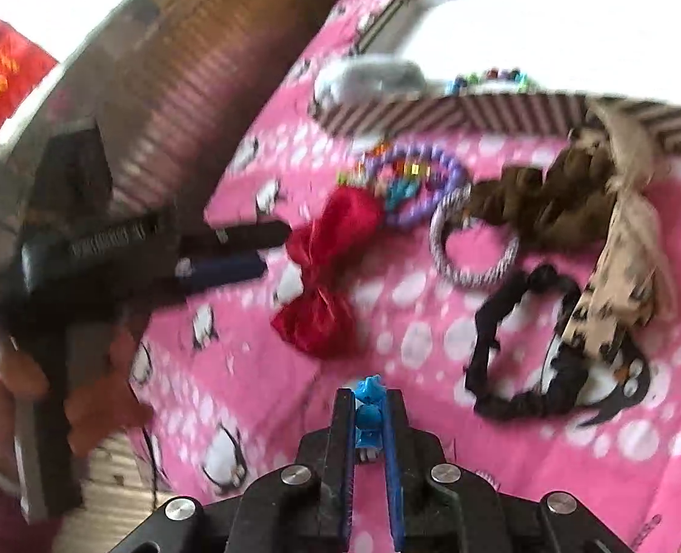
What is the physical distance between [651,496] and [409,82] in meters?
0.304

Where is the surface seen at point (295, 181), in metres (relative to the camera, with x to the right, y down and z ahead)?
(-0.040, -0.086, 0.328)

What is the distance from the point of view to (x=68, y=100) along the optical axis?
14.57 inches

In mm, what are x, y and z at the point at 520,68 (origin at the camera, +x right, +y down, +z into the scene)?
(130, -158, 223)

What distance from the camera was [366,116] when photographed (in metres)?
0.267

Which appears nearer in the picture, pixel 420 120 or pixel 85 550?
pixel 420 120

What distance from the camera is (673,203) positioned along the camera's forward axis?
0.126 m

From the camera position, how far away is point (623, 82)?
16.6 centimetres

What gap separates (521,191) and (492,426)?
10.8cm

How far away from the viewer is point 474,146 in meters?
0.220

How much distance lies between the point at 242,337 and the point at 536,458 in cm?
21.9

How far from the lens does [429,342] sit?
0.181m

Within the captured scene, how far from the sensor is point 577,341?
0.404 ft

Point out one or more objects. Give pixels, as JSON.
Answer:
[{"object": "blue frilly hair tie", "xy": [369, 410]}]

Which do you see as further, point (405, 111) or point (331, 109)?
point (331, 109)

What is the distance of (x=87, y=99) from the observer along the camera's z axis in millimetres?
390

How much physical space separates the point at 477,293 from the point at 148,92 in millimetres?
533

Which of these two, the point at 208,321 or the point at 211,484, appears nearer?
the point at 211,484
